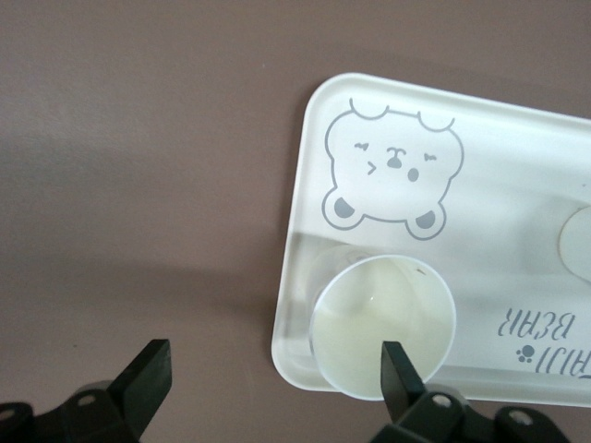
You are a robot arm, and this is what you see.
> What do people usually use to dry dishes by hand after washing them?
A dish towel
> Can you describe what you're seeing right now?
My black gripper fingers are over a brown surface, near a white tray printed with an upside-down cartoon bear and holding a white cup.
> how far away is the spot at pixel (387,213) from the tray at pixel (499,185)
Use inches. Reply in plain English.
approx 3.5 inches
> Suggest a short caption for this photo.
White cup on a bear-print tray
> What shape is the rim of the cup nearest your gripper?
Round
